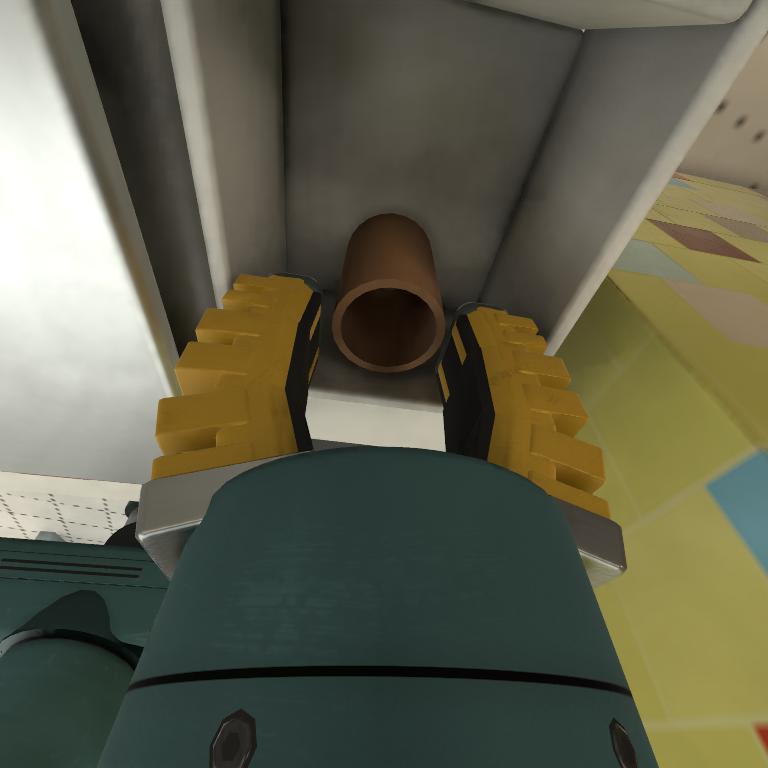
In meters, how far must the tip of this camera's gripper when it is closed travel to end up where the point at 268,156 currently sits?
0.08

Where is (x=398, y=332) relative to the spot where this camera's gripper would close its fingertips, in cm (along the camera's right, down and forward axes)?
(0.6, -1.0, 3.4)

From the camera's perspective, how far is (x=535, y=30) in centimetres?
11.3

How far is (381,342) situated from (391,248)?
0.123 feet

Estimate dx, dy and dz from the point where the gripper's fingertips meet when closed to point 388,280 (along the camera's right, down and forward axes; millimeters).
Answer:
(1, -21, -6)

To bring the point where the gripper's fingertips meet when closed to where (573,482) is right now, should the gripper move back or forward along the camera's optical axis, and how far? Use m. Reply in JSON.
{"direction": "back", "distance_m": 0.043}

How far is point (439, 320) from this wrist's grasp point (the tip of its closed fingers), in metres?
0.02

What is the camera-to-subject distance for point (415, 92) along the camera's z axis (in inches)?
4.90

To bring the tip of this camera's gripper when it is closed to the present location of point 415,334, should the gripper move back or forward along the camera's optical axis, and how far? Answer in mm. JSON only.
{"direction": "forward", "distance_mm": 27}

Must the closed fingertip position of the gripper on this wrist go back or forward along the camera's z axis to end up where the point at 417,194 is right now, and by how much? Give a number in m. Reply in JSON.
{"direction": "forward", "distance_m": 0.030}

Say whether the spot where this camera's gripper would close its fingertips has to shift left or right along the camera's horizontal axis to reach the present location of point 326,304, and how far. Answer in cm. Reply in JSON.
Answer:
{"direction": "left", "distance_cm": 2.8}

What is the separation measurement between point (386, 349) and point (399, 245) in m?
0.04

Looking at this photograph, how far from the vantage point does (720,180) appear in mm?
940

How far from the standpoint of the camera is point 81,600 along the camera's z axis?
1.318 ft

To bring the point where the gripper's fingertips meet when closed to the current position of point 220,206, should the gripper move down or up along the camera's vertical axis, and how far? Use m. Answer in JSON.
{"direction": "up", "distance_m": 0.032}

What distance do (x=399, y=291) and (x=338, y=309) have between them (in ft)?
0.21

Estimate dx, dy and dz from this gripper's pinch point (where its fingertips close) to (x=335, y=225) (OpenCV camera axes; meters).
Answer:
(-0.021, -0.058, 0.039)

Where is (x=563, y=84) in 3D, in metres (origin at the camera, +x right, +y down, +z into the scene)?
(0.062, -0.104, 0.123)

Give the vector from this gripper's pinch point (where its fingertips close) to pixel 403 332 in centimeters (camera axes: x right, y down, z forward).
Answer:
(0.8, -1.0, 3.3)

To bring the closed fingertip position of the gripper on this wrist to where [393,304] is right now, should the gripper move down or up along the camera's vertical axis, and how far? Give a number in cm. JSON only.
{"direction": "up", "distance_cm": 2.6}
